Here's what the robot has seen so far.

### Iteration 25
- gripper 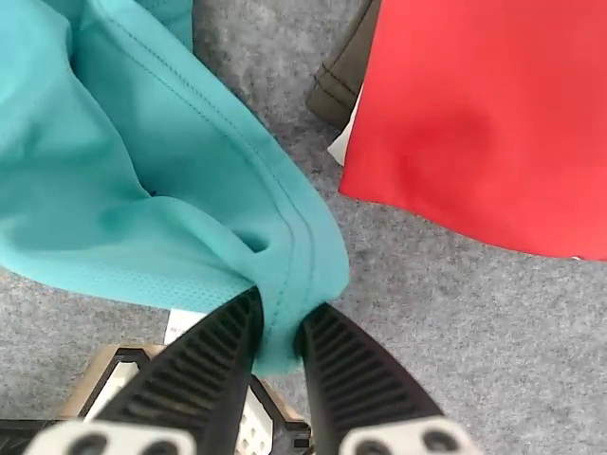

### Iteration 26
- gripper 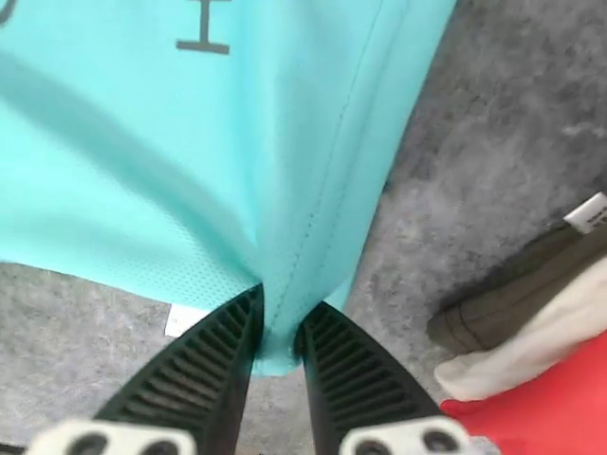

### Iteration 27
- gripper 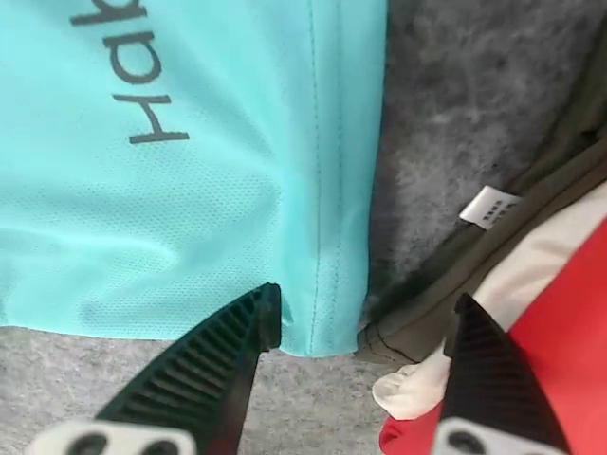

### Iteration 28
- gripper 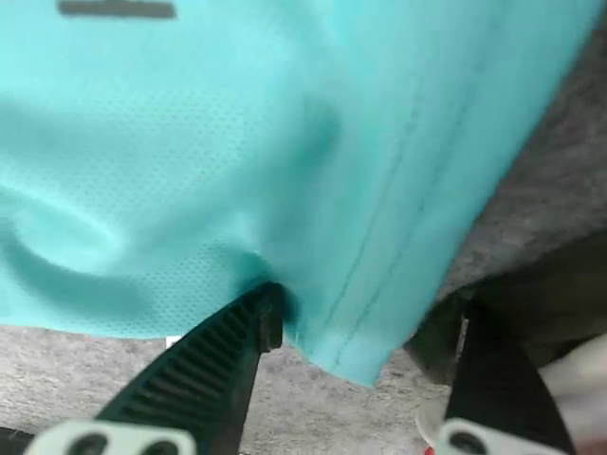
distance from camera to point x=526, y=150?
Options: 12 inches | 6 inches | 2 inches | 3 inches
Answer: 3 inches
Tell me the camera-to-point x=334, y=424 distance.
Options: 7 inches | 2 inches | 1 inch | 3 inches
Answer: 7 inches
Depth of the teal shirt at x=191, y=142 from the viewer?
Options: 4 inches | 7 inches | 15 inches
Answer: 4 inches
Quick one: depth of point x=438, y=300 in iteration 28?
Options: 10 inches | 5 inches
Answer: 5 inches
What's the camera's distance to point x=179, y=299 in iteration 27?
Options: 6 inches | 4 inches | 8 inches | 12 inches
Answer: 6 inches
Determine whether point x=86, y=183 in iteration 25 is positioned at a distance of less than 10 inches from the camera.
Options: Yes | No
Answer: Yes
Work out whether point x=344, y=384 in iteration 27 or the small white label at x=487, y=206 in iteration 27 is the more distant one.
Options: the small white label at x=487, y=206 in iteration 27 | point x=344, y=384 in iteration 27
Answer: point x=344, y=384 in iteration 27
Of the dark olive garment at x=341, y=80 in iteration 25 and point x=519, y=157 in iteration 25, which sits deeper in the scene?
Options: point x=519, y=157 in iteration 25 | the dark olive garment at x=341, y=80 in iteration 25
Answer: the dark olive garment at x=341, y=80 in iteration 25
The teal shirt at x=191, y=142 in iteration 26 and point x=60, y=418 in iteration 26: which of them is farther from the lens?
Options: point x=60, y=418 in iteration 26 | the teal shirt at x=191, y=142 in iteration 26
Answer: point x=60, y=418 in iteration 26
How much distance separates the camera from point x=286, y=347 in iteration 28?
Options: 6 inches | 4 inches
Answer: 6 inches
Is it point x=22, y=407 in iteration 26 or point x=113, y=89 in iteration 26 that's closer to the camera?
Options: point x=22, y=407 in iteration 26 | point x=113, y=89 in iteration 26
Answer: point x=113, y=89 in iteration 26
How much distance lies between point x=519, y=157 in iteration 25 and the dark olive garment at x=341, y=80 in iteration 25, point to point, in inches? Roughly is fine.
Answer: 3 inches
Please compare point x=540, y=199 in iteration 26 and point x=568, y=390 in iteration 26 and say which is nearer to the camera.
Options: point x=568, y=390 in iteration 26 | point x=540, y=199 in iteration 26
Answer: point x=568, y=390 in iteration 26
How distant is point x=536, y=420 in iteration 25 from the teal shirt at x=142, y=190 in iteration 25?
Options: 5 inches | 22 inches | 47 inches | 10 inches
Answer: 10 inches
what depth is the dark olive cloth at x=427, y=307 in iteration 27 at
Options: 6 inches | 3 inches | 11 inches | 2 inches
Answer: 6 inches
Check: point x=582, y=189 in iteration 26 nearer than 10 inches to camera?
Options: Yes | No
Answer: Yes
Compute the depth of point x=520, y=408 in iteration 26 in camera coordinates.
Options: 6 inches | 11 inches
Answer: 6 inches
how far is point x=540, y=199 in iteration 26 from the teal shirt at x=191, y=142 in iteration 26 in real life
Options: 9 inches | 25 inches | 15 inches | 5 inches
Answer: 5 inches
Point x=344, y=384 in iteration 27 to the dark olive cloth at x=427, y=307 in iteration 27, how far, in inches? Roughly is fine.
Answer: 3 inches
